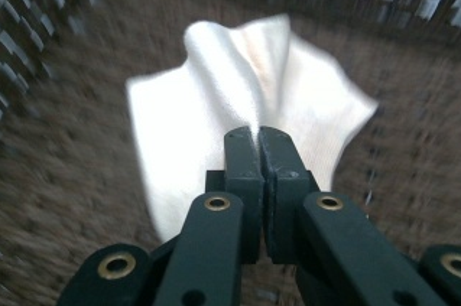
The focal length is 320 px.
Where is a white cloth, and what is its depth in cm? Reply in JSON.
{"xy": [256, 80], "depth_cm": 14.2}
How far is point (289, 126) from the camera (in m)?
0.14
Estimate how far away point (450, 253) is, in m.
0.06
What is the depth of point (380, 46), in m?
0.17
